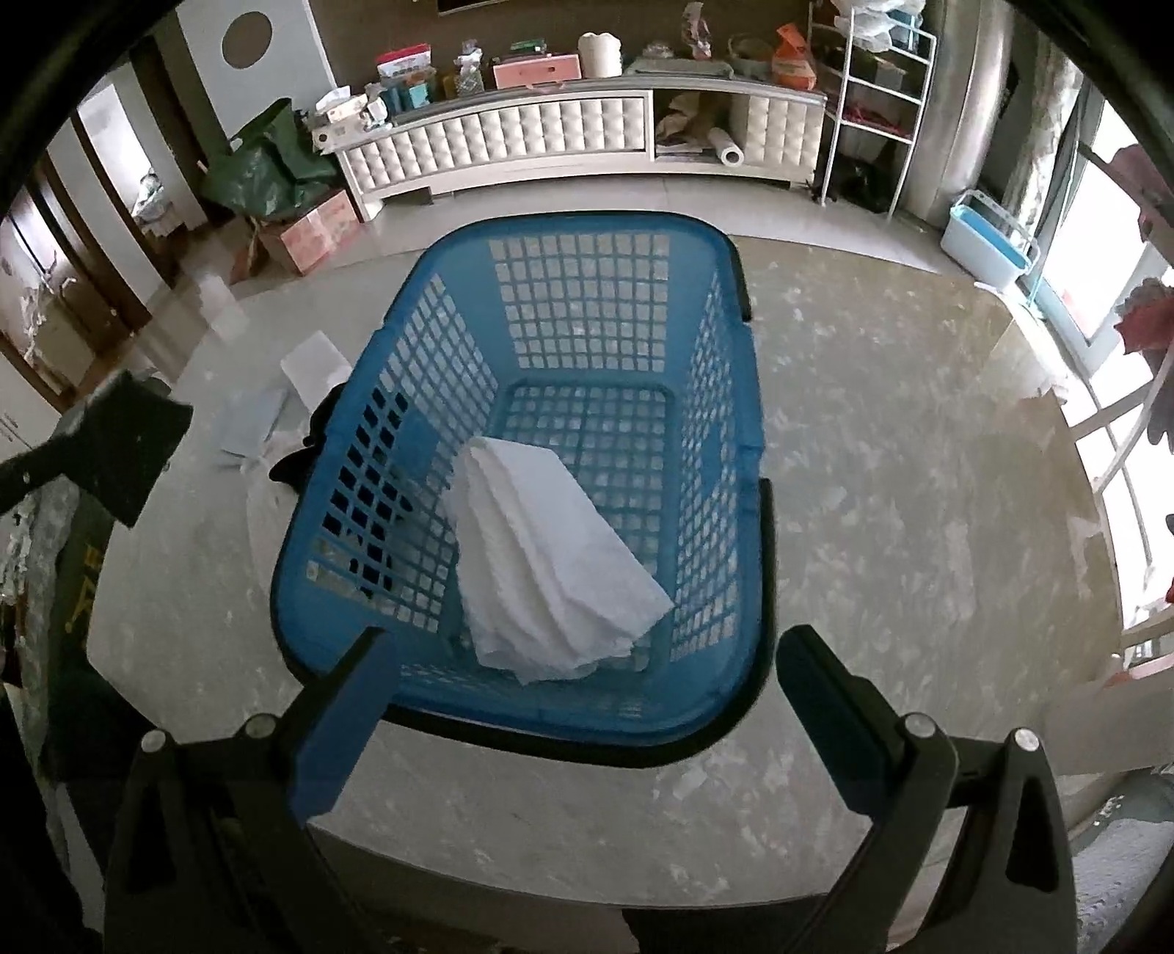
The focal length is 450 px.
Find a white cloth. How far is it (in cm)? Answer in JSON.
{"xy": [556, 597], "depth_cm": 21.1}
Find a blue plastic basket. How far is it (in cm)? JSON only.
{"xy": [588, 336], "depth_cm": 30.6}
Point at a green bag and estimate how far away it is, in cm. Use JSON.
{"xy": [275, 177], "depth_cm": 98.7}
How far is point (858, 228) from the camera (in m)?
1.146
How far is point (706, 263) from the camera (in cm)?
21.8
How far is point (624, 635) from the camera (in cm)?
21.0
